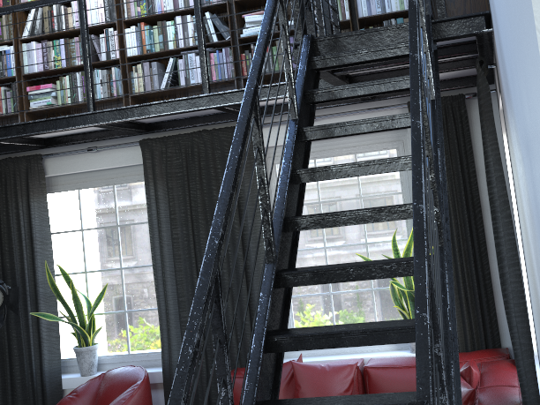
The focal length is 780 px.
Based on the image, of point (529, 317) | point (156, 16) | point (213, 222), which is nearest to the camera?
point (213, 222)

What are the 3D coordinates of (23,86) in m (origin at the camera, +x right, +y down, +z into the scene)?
(-1.94, -0.91, 6.17)

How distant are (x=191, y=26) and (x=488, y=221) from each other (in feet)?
8.53

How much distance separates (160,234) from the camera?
6.05m

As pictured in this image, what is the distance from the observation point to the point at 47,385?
6.33 metres

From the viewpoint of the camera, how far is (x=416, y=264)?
1898mm

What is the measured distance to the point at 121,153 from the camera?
20.6ft

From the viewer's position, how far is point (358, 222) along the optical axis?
2.78 m

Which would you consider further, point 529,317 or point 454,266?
point 454,266

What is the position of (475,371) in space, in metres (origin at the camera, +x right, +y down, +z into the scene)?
(1.17, 0.96, 4.55)

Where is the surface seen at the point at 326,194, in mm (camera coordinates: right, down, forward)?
(427, -62, 5961)

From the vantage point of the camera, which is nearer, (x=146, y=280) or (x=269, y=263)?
(x=269, y=263)

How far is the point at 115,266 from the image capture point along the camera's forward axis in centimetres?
647

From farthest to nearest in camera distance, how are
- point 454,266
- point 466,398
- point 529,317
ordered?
point 454,266 → point 529,317 → point 466,398

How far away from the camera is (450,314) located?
232 centimetres

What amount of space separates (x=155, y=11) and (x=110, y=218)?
5.70 feet

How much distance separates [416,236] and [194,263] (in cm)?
414

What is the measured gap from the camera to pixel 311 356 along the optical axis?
235 inches

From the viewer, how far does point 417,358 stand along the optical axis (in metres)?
1.72

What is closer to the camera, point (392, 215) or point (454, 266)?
point (392, 215)

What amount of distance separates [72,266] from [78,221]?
36cm

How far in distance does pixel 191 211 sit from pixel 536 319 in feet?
10.9

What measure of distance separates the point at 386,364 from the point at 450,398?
10.9ft
